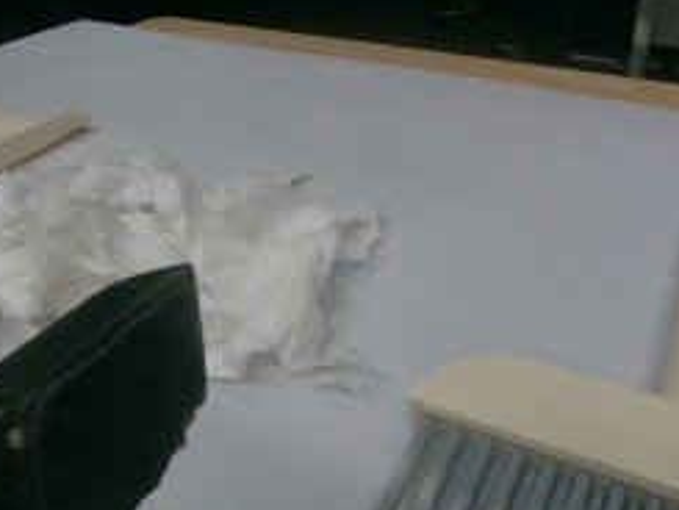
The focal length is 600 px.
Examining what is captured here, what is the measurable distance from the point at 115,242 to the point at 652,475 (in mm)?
215

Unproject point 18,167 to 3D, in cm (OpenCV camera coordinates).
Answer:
(-19.4, -5.4, 40.3)

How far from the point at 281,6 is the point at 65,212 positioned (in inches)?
60.29

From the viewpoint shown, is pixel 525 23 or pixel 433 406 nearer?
pixel 433 406

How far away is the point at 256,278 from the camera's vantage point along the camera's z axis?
0.252 metres

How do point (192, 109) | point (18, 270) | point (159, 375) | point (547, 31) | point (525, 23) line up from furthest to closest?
1. point (525, 23)
2. point (547, 31)
3. point (192, 109)
4. point (18, 270)
5. point (159, 375)

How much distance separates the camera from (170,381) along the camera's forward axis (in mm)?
82

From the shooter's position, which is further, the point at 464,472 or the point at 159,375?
the point at 464,472

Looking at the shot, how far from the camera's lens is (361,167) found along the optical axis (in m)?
0.354

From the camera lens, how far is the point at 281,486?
19.3 cm

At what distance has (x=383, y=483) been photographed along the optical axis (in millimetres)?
188

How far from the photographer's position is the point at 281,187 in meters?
0.320

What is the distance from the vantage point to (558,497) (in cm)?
16.2

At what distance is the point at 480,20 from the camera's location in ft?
6.635

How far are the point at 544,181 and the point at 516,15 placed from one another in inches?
75.48

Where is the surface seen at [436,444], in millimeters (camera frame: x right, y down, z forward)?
(31, 59, 186)

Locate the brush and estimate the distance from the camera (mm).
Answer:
[663,433], 164 mm

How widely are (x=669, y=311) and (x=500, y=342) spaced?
0.234 feet
